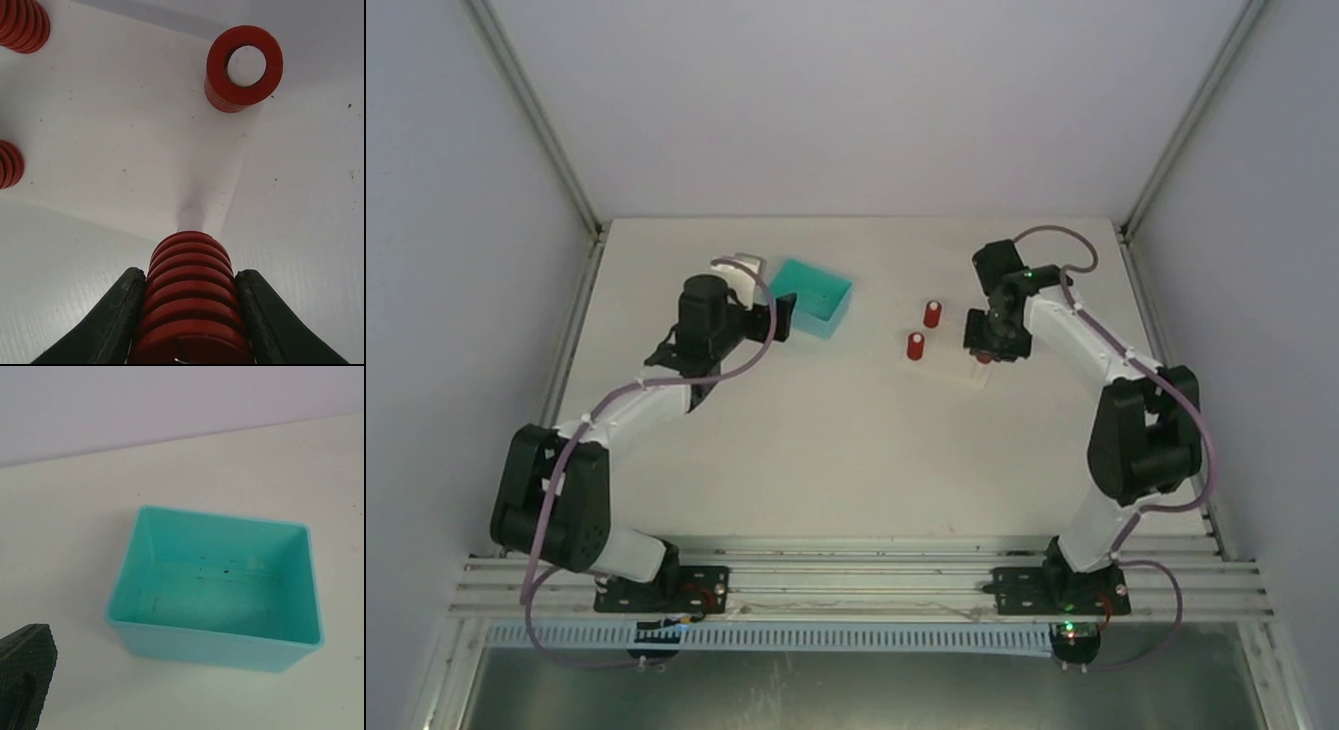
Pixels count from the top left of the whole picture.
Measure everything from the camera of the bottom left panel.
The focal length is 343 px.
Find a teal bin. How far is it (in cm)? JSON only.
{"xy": [218, 591], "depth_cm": 31.9}
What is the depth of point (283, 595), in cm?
31.7
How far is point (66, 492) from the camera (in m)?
0.39
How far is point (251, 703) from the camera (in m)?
0.26
